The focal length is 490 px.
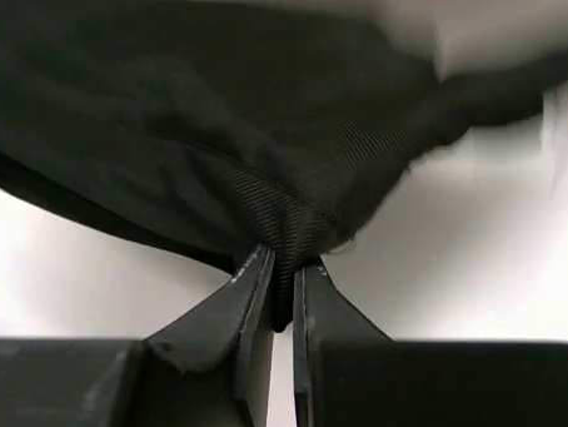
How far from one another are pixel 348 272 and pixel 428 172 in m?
0.153

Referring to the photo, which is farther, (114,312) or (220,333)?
(114,312)

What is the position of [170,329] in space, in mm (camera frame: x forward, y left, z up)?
(87, 20, -20)

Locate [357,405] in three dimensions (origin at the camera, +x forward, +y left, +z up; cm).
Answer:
(3.2, -0.5, -1.3)

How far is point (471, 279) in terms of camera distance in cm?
50.2

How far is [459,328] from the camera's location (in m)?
0.484

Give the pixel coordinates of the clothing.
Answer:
[157,138]

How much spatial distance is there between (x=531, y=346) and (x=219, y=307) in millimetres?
71

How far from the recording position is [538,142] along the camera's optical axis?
560mm

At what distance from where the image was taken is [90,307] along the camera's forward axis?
0.541 m

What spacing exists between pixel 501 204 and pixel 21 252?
55.0 centimetres

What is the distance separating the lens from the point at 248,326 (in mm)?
89

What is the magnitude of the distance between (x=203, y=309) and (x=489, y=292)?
46.3 cm

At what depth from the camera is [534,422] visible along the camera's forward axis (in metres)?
0.031

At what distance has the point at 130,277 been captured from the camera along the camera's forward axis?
0.550m

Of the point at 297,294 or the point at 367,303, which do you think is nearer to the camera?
the point at 297,294

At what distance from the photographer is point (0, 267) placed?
0.576 m
